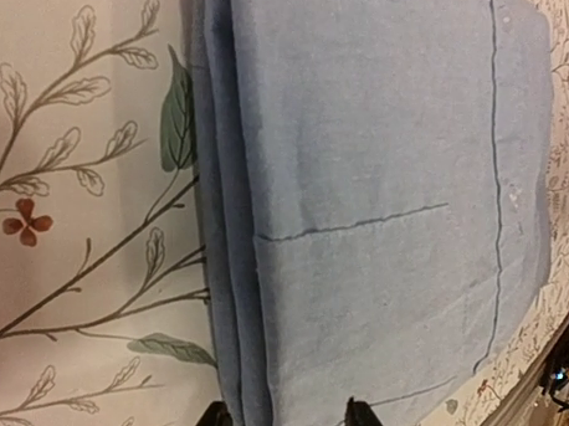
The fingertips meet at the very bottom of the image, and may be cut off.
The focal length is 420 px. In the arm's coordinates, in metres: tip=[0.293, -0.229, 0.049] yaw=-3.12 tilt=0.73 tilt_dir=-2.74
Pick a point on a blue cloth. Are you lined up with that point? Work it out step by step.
Blue cloth: pixel (373, 72)
Spot straight below the gripper: (194, 342)
Gap right in the image ≈ 0.051 m
Gap up in the image ≈ 0.084 m
Image right, in the arm's axes = (cos(yaw), sin(yaw)) = (cos(-3.12), sin(-3.12)) = (-1.000, -0.022)
Image up, in the arm's axes = (-sin(yaw), cos(yaw)) = (0.022, -1.000)
Move = gap right · image right + gap up · image up = 0.051 · (-1.000, -0.022) + 0.084 · (0.022, -1.000) = (-0.049, -0.085) m
Goal = tip + move = (0.293, -0.229) + (-0.049, -0.085) = (0.244, -0.314) m
Length of the move = √((-0.049)² + (-0.085)²) = 0.098 m
Lined up (within 0.02 m)? 0.098 ≥ 0.02, so no
